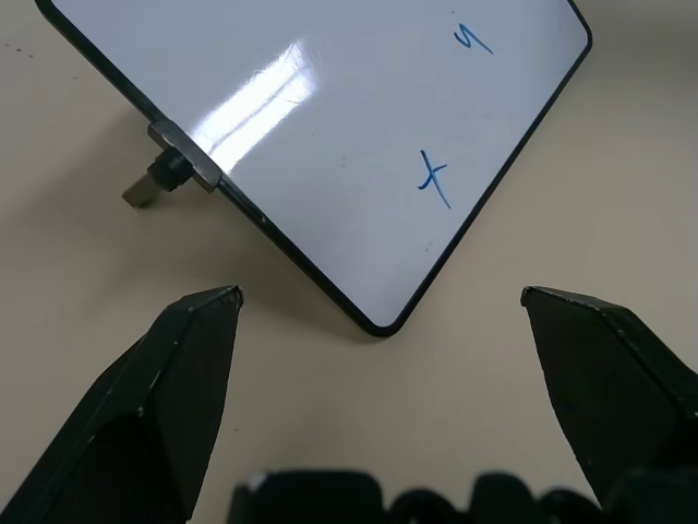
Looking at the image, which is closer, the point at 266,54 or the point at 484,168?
the point at 266,54

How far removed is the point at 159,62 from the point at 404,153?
0.326 feet

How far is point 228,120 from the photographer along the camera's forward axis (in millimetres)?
154

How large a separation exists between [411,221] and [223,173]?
79mm

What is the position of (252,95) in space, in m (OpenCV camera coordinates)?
(-0.036, -0.063, 0.159)

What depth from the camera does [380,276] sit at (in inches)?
6.86

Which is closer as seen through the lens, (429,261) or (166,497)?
(166,497)

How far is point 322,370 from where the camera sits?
0.169 meters

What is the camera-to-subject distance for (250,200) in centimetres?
15.5

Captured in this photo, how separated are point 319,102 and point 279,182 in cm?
3.8

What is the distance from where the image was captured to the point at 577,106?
0.741ft

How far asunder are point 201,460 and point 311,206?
10.7 cm

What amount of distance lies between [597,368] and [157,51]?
0.158 m

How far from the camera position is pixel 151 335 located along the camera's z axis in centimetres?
7.0

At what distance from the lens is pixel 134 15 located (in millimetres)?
142

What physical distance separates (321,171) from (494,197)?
0.088m

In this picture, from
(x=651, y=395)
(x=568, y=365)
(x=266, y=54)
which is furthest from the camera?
(x=266, y=54)

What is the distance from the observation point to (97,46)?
13.5 centimetres

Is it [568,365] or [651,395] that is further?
[568,365]

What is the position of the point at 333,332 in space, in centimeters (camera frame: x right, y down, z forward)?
(-0.6, 2.8, 17.8)

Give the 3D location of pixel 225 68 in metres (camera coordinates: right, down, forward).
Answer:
(-0.045, -0.072, 0.155)

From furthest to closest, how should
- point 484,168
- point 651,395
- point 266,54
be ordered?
point 484,168
point 266,54
point 651,395

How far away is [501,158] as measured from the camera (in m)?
0.208
